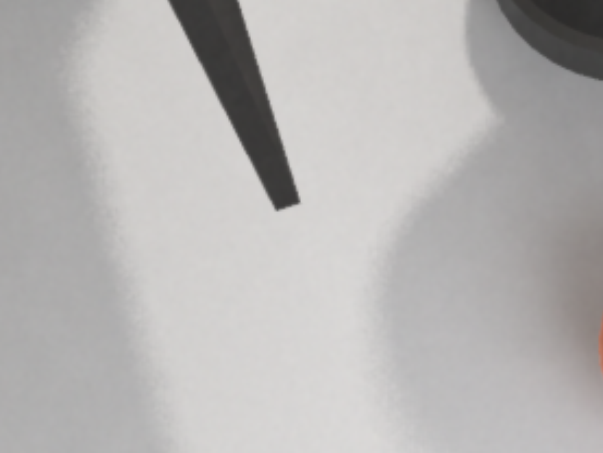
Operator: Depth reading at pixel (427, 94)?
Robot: 0.66 metres
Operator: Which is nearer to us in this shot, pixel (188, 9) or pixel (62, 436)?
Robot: pixel (188, 9)
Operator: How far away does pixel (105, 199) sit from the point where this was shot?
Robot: 0.67 metres
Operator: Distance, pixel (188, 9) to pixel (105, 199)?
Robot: 0.28 metres
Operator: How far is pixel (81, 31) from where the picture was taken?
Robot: 0.69 metres
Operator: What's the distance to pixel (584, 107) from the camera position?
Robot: 0.65 metres
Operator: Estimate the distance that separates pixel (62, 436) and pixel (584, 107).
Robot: 0.22 metres
